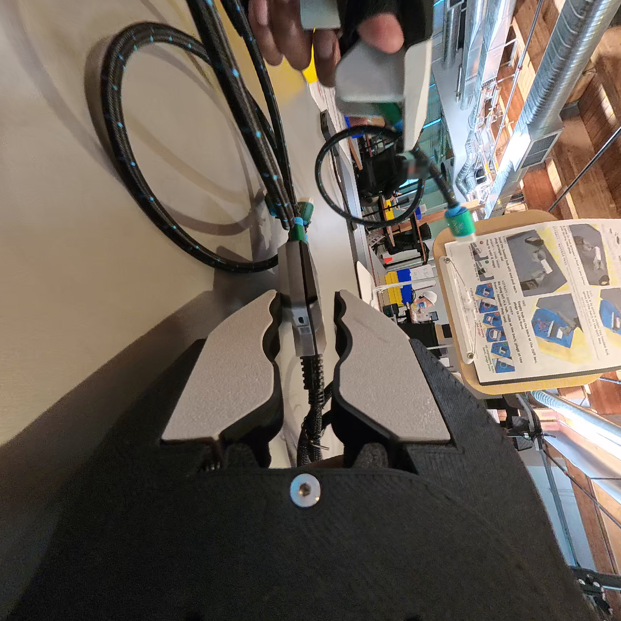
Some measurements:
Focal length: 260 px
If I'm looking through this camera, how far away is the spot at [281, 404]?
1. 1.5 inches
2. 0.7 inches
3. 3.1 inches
3.
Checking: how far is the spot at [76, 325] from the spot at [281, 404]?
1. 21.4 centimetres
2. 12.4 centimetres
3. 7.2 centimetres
3.
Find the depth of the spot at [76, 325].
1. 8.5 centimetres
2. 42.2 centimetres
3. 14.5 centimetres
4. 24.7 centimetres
1.
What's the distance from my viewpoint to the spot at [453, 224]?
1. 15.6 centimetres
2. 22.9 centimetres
2.
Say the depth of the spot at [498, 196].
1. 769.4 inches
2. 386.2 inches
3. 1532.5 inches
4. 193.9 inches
4.
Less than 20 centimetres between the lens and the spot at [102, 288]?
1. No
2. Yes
2.
